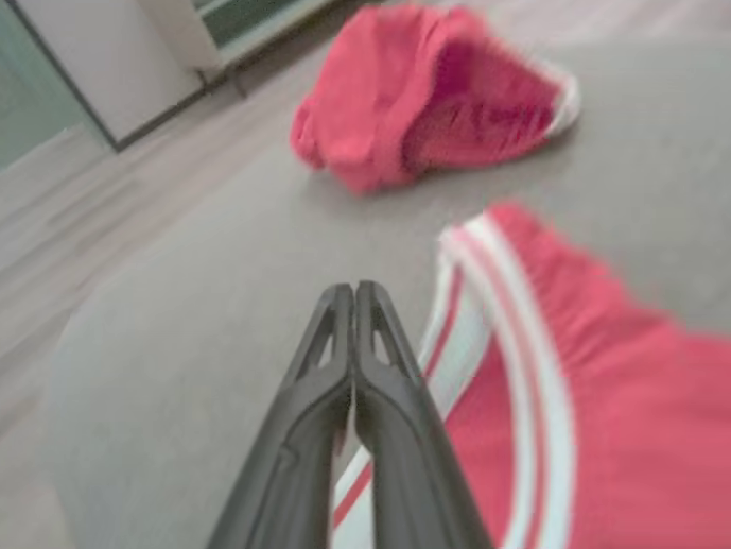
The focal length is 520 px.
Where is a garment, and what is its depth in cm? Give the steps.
Position in the image: (429, 100)
Endpoints: (410, 7), (445, 166)
Apparent size = √((445 − 410)² + (166 − 7)²) = 163 px
Actual size ≈ 9.4 cm
Depth = focal length × actual size ÷ apparent size = 520 × 9.4 ÷ 163 = 30.0 cm
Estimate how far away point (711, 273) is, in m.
0.19
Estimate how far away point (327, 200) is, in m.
0.36
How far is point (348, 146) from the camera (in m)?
0.32
